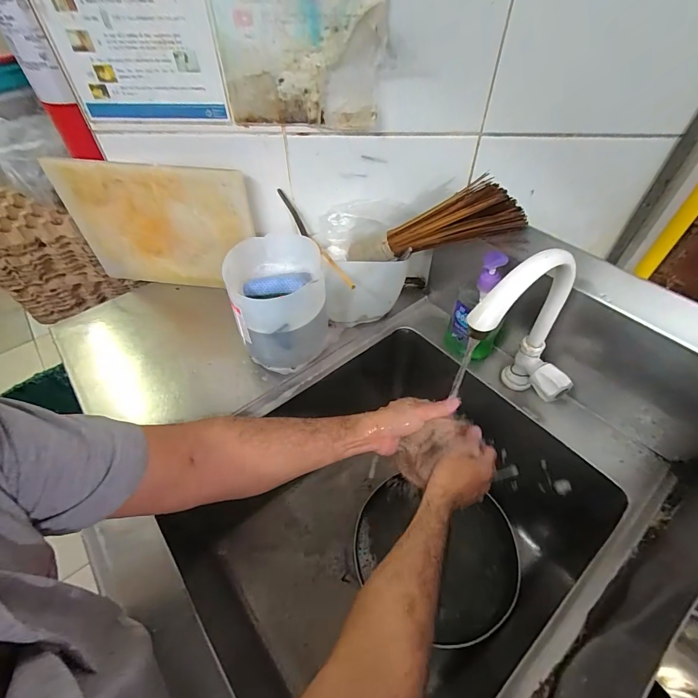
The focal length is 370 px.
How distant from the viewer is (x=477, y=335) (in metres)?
0.387

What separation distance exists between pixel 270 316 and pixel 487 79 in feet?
1.465

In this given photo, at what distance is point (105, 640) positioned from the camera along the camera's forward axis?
267mm

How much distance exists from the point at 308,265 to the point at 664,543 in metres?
0.610

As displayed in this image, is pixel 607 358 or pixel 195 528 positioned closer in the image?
pixel 607 358

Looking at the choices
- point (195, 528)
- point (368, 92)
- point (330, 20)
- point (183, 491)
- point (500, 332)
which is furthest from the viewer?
point (195, 528)

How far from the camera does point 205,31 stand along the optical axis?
0.487 m

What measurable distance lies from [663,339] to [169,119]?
0.750 m

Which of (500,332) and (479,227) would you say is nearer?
(479,227)

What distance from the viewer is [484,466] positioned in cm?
48.2

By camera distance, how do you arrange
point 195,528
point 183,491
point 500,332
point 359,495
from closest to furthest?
point 183,491, point 500,332, point 195,528, point 359,495

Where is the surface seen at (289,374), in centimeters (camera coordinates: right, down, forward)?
(-10.2, 4.3, 63.8)

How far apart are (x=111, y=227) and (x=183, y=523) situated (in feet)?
1.939

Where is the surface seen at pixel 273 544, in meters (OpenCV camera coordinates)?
(-0.151, 0.393, 0.746)

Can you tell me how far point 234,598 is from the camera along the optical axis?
0.686 m

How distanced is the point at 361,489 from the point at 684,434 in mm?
570

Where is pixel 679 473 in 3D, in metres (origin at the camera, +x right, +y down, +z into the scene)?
(0.453, 0.171, 0.509)

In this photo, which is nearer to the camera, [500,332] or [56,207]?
[500,332]

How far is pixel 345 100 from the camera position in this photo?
0.534m

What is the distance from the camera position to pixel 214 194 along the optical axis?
2.036 feet

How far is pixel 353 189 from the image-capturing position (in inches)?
25.56

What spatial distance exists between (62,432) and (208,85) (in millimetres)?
515

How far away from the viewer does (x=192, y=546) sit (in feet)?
2.377
